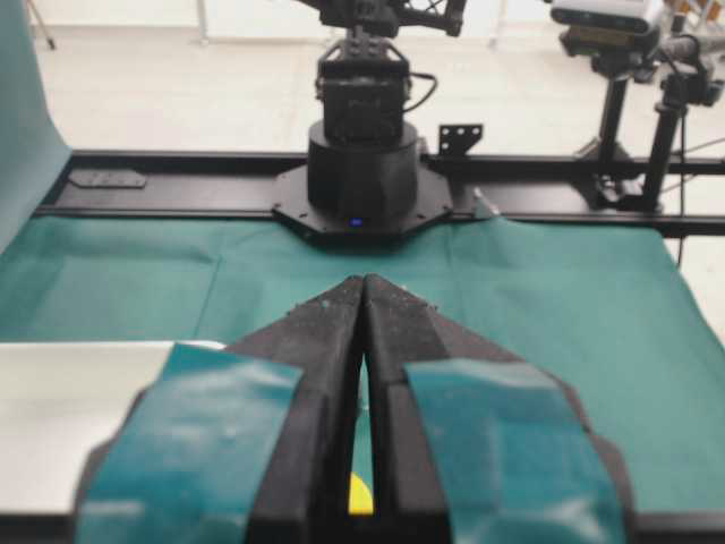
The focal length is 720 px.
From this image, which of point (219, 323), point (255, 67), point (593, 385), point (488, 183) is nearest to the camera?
point (593, 385)

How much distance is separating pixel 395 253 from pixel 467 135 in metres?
0.278

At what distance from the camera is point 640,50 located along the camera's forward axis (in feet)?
1.880

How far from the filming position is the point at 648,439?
537mm

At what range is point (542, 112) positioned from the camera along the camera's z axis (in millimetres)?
3353

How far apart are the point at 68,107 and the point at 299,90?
1108mm

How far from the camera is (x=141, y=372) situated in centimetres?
53.9

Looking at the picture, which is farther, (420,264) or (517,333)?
(420,264)

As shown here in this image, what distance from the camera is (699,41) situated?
799 millimetres

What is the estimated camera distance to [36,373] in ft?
1.751

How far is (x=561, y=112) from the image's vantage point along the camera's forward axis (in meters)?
3.357

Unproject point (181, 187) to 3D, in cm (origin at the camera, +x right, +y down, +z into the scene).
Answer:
(-21.1, -9.9, 90.2)

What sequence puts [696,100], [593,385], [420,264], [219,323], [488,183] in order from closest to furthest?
1. [593,385]
2. [219,323]
3. [420,264]
4. [696,100]
5. [488,183]

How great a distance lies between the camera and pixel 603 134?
939 millimetres

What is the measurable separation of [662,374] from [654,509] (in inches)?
5.94

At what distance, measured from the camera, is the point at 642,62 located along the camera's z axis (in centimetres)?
58.9

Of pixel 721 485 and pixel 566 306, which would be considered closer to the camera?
pixel 721 485

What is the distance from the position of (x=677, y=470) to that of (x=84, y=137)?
2974 millimetres

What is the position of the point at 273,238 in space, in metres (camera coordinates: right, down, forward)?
(-0.084, -0.031, 0.784)

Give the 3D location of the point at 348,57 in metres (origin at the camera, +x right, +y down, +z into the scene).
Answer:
(-0.002, -0.222, 0.763)

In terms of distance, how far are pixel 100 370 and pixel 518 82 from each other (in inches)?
139.68

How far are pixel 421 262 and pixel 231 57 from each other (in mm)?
3647
